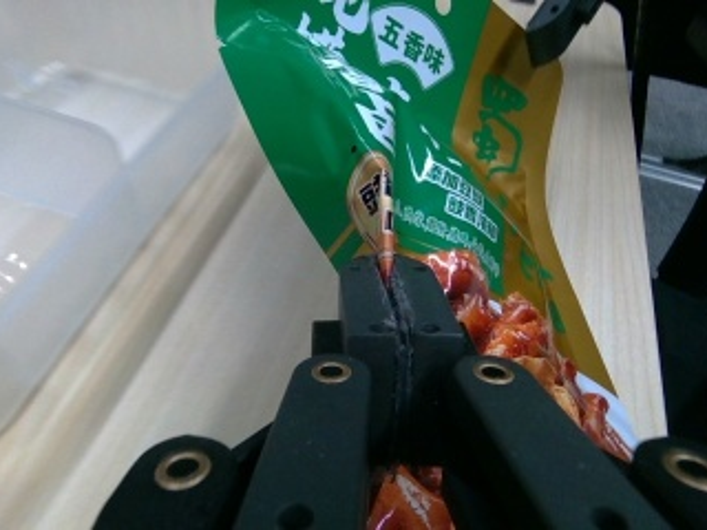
Check whether the distance from the camera to the spot at pixel <69, 151> exceeds 0.1 metres.
Yes.
Check whether the distance from the camera to the spot at pixel <224, 414> exceeds 0.3 metres.
No.
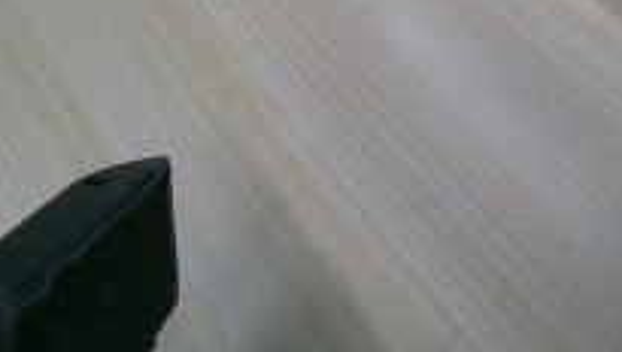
Check whether the distance from the camera to the spot at pixel <392, 320> exceeds 0.3 metres.
No.
Check whether the distance from the camera to the spot at pixel <596, 256> exceeds 0.08 metres.
Yes.
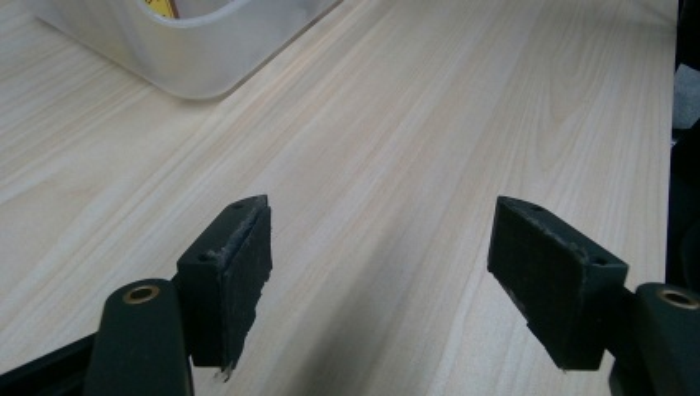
Check whether the distance from the camera to the spot at pixel <647, 89> exceeds 0.12 metres.
Yes.
Check whether the distance from the camera to the spot at pixel <35, 350> exceeds 0.2 metres.
No.
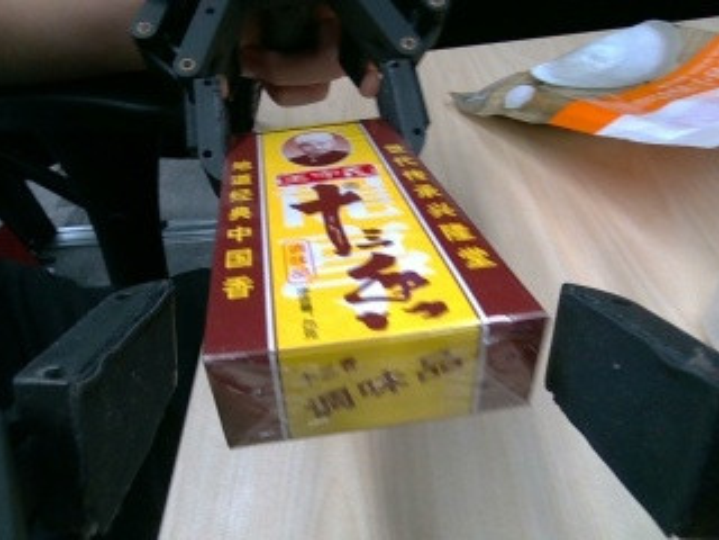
Check whether the distance from the camera to the spot at pixel <657, 264> exceeds 0.1 metres.
Yes.
Check whether the distance from the camera to the spot at pixel <695, 451> exceeds 0.03 metres.
Yes.
